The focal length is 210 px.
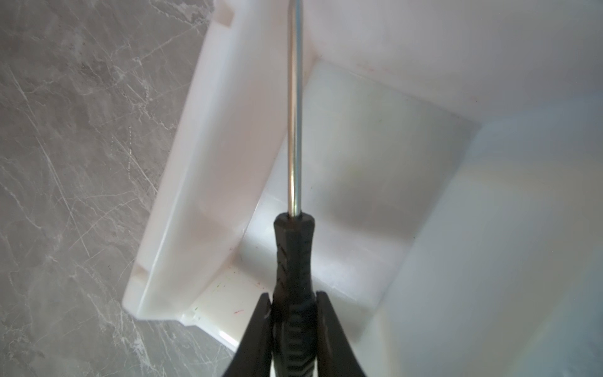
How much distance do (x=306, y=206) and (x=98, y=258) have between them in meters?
0.204

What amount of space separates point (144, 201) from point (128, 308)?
11.7 centimetres

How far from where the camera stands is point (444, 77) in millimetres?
90

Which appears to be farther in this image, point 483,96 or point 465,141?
point 465,141

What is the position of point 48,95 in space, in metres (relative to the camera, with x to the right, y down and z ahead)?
(-0.227, -0.075, 0.193)

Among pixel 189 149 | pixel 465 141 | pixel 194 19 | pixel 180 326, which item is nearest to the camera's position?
pixel 189 149

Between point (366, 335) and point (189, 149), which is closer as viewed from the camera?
point (189, 149)

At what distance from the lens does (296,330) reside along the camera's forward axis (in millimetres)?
80

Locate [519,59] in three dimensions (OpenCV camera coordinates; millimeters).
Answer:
(68, -35, 64)

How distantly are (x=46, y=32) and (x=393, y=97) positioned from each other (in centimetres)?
29.8

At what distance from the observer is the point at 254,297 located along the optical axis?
13.8cm

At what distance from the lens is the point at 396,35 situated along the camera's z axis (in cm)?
7.9

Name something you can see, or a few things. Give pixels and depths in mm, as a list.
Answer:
- screwdriver [294,261]: 79 mm

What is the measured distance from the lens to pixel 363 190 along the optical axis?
132mm

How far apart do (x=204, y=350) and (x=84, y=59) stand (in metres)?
0.251

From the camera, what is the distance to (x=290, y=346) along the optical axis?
0.079 m

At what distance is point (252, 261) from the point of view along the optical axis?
0.504 feet

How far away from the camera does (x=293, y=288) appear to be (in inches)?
3.14
